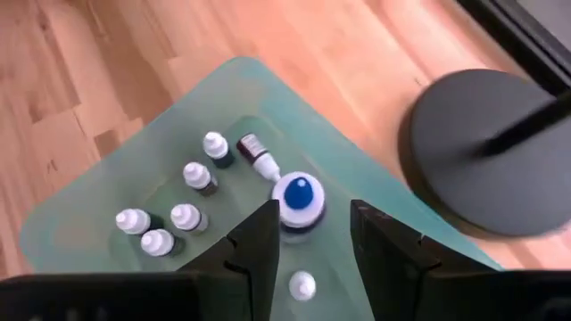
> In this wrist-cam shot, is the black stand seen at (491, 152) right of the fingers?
yes
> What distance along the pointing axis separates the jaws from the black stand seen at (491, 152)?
~0.127 meters
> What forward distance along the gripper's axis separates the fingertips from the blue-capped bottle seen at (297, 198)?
~0.034 meters
